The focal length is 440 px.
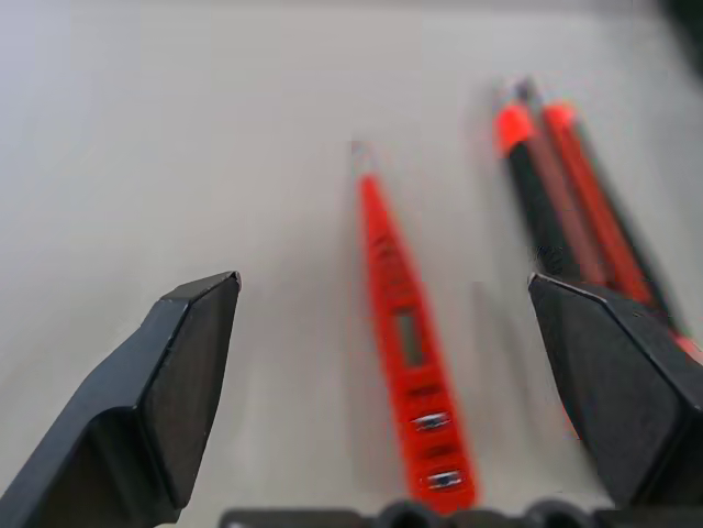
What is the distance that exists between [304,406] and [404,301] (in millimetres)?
40

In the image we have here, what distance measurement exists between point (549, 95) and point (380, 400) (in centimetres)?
13.9

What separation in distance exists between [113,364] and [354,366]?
69 millimetres

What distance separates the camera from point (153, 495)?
66 mm

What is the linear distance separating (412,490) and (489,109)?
0.136m

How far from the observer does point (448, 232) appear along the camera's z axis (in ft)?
0.465

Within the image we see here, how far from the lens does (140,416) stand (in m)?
0.060

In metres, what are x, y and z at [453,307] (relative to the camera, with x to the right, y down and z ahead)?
(0.031, 0.013, 0.132)

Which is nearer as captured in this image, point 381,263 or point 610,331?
point 610,331

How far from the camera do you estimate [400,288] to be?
0.421ft

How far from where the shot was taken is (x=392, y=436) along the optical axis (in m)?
0.114

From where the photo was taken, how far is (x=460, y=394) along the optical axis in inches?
4.72

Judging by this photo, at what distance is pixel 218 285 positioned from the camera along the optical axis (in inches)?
3.51

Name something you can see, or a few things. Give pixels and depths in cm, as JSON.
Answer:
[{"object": "small all-orange plastic screwdriver", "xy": [410, 351], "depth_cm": 12.1}]

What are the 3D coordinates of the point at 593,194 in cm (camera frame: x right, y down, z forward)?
(8.3, -2.4, 14.5)

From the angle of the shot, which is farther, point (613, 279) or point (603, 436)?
point (613, 279)

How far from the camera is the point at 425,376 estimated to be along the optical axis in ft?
0.385

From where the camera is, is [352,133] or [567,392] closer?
[567,392]
